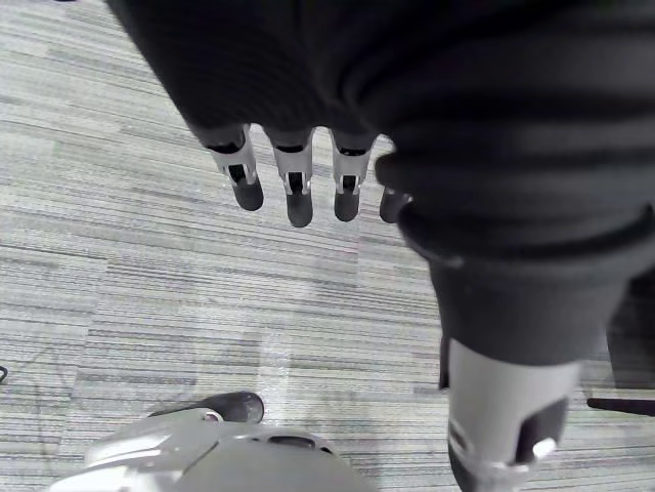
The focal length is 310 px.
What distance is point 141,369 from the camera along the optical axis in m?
0.487

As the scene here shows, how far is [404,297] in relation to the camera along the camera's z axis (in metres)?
0.642

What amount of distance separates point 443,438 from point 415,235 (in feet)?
2.178

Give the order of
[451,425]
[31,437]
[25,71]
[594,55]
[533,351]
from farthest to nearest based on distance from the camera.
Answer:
1. [25,71]
2. [31,437]
3. [451,425]
4. [533,351]
5. [594,55]

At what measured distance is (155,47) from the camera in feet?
0.232

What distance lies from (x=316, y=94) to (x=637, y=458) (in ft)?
3.673

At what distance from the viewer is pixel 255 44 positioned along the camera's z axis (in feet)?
0.212

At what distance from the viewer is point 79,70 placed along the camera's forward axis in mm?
568

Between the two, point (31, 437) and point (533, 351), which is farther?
point (31, 437)

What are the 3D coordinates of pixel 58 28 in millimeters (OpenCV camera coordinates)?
(-527, -436, 573)

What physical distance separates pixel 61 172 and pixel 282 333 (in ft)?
1.527

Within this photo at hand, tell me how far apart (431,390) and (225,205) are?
537mm

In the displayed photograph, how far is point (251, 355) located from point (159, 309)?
170 mm

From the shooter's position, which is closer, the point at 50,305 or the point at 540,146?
the point at 540,146

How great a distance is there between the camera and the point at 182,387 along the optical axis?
1.623ft

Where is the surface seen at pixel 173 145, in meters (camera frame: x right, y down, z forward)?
(-0.306, -0.211, 0.582)

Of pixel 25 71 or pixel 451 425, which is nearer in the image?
pixel 451 425

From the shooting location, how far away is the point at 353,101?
0.064 m

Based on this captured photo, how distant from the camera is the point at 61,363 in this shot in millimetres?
462

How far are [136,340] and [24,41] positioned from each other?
592 mm

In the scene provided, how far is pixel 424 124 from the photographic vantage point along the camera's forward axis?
5.5 cm

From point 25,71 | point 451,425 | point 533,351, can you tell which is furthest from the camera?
point 25,71

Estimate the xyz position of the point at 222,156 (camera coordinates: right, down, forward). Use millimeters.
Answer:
(-50, -44, 136)
